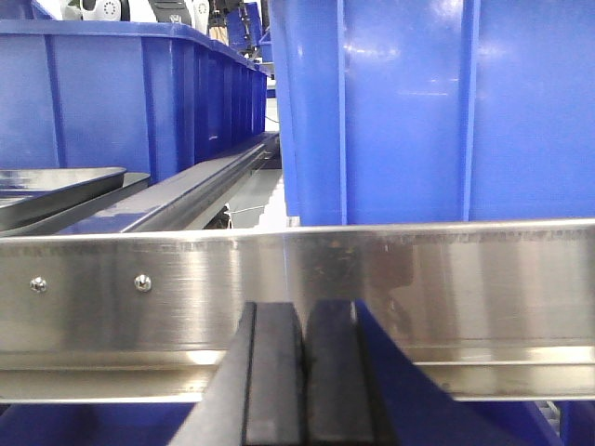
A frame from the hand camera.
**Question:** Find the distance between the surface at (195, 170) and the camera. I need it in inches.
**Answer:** 19.1 in

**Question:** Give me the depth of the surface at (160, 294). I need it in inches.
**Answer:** 9.4 in

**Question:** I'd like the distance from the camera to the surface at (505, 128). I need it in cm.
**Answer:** 24.0 cm

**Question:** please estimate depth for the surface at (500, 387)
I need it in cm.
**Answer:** 23.8 cm

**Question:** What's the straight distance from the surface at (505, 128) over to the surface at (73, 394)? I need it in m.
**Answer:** 0.266 m

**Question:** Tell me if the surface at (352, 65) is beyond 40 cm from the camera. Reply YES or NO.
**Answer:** NO

